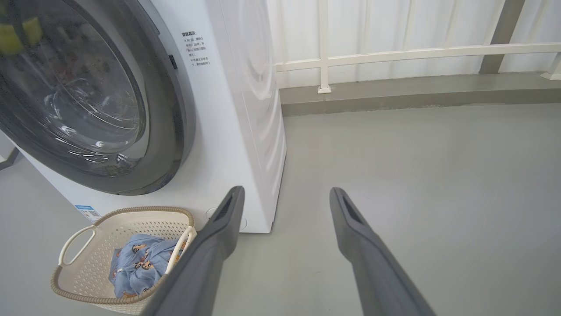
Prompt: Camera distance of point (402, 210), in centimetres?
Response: approximately 57.3 centimetres

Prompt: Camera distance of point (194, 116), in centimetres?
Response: approximately 35.9 centimetres

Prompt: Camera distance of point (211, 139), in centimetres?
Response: approximately 39.6 centimetres

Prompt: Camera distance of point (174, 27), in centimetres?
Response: approximately 29.3 centimetres

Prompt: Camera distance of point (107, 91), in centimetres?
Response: approximately 41.8 centimetres

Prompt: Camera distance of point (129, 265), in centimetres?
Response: approximately 46.8 centimetres

